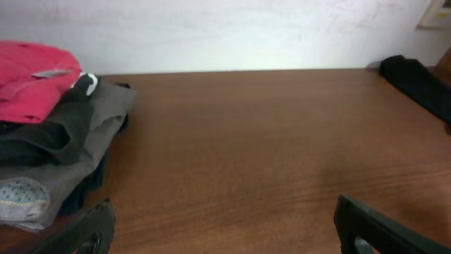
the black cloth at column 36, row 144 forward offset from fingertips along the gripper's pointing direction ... 12.5 centimetres
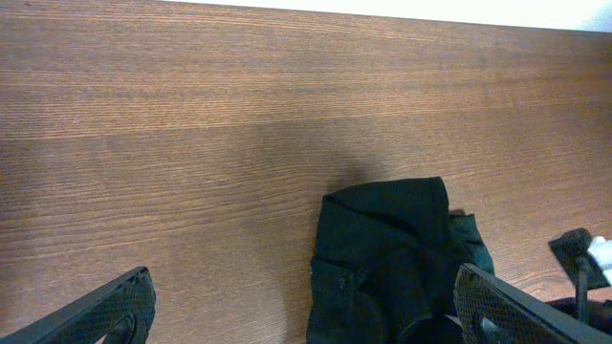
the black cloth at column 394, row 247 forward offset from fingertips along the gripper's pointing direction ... 17.3 centimetres
